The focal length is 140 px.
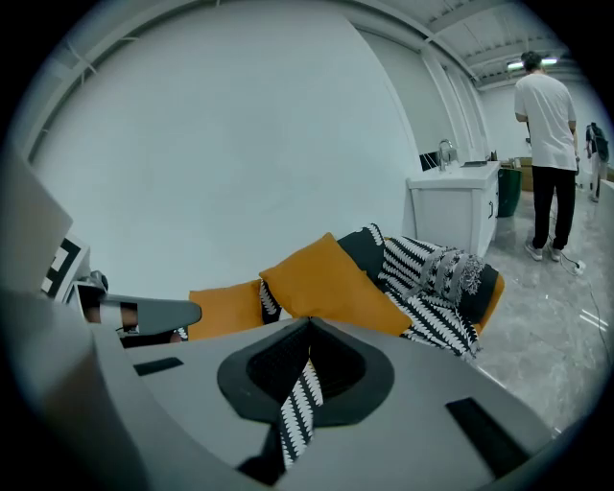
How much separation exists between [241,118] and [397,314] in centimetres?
104.4

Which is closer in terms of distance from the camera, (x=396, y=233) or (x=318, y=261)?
(x=318, y=261)

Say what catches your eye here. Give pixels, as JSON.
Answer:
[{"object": "person", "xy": [549, 144]}]

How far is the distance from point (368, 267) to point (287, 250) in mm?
445

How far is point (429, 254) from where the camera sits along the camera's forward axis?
523 millimetres

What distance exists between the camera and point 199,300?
55.5cm

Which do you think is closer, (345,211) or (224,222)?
(224,222)

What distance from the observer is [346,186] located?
0.724m

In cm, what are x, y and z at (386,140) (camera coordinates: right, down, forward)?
(48.2, -66.1, 72.8)

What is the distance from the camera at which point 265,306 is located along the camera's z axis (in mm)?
655

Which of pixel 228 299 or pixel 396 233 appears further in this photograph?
pixel 396 233

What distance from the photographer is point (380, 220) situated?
2.775 feet

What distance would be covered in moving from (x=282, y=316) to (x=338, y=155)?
841 millimetres

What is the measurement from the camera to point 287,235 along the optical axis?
0.691 meters

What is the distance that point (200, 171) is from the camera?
19.65 inches

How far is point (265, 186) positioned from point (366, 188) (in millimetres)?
553

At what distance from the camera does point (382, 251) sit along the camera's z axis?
76.4 cm

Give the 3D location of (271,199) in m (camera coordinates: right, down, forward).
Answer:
(-0.170, -0.208, 0.631)
